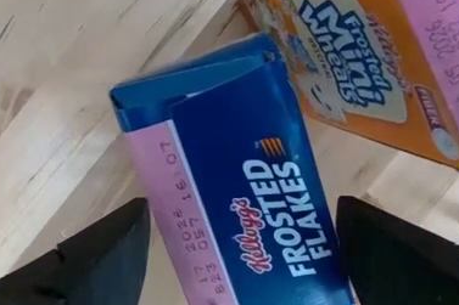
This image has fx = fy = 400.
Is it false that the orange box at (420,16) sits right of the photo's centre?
no
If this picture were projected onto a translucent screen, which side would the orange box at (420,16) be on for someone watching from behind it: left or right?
left
